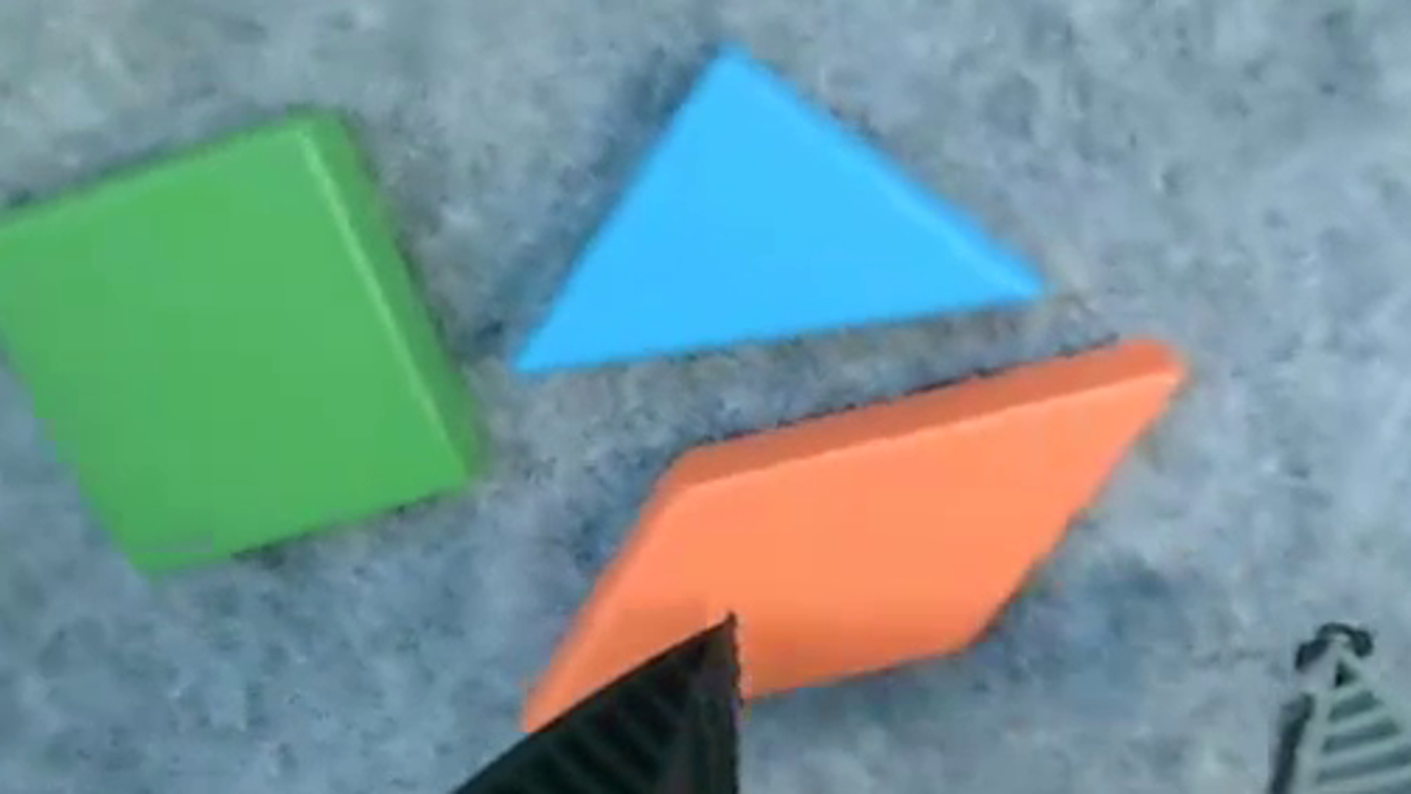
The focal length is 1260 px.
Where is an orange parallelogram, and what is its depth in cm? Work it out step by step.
Position in the image: (871, 526)
Edge pixels: (820, 419), (885, 669)
Apparent span = √((885 − 820)² + (669 − 419)²) = 258 px
True span ≈ 2.8 cm
Distance from the camera = focal length × true span ÷ apparent span = 1260 × 2.8 ÷ 258 = 13.7 cm
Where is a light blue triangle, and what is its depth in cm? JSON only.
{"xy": [755, 225], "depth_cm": 11.0}
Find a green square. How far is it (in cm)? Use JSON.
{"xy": [211, 338], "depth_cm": 11.3}
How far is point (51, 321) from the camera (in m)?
0.112
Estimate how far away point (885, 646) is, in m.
0.131
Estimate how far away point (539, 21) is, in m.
0.111
